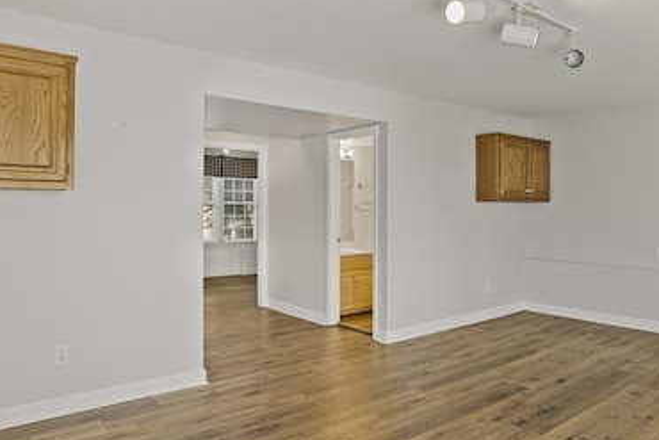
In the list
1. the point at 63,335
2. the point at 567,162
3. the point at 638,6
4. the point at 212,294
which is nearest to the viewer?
the point at 638,6

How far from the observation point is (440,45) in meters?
3.58

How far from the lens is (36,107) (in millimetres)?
3261

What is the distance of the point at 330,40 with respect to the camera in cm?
357

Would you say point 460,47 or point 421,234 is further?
point 421,234

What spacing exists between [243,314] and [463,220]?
2.97 m

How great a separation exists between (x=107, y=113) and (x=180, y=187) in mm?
686

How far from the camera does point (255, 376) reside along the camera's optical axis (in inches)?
164

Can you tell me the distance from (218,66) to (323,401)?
260 centimetres

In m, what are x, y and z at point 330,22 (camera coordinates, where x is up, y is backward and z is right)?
(1.25, -3.23, 0.02)

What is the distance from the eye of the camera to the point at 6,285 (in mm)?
3323

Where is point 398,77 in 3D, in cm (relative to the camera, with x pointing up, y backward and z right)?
(127, -452, 63)

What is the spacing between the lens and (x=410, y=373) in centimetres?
416

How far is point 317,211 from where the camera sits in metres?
5.97

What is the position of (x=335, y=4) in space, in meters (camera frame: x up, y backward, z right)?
(1.24, -2.95, 0.05)

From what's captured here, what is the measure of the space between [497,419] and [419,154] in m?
2.92

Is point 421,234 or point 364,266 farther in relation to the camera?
point 364,266

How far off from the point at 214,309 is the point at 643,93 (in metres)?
5.67

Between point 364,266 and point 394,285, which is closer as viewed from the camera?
point 394,285

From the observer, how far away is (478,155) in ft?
19.2

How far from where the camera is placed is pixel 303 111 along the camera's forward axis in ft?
14.9

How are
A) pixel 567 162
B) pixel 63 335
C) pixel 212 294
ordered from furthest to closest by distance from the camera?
pixel 212 294
pixel 567 162
pixel 63 335

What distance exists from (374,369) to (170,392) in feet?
5.19
